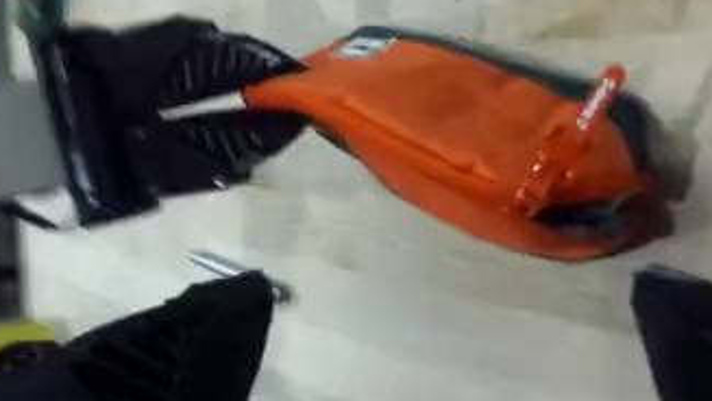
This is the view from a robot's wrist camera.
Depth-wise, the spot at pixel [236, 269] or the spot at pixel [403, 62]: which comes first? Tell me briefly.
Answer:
The spot at pixel [403, 62].
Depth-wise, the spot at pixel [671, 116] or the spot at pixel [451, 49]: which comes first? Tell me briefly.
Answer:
The spot at pixel [671, 116].
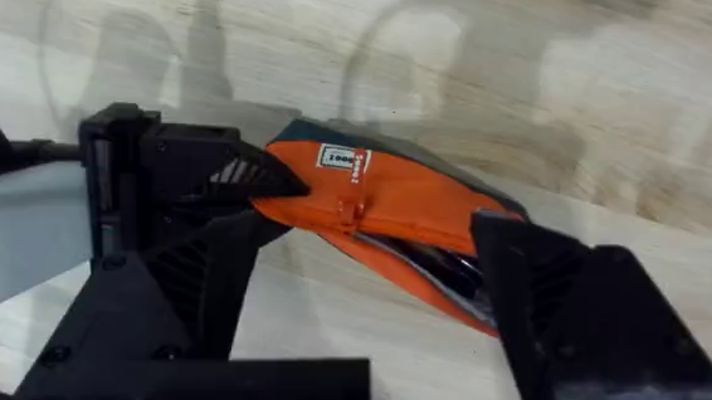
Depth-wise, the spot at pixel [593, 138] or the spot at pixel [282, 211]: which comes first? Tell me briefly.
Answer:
The spot at pixel [282, 211].
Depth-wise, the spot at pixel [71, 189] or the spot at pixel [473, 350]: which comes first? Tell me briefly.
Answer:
The spot at pixel [71, 189].
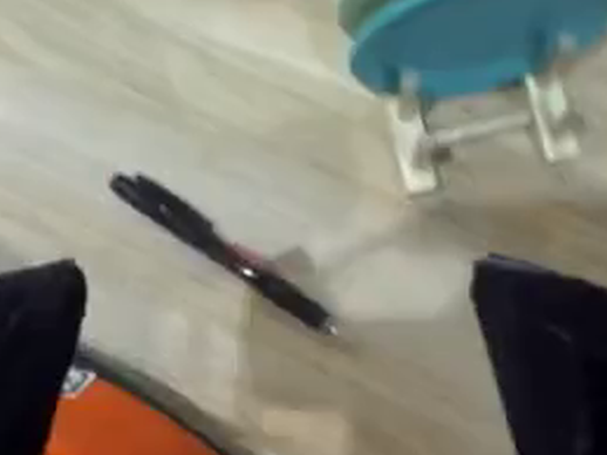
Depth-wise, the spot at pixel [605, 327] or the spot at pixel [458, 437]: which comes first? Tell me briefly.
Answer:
The spot at pixel [605, 327].
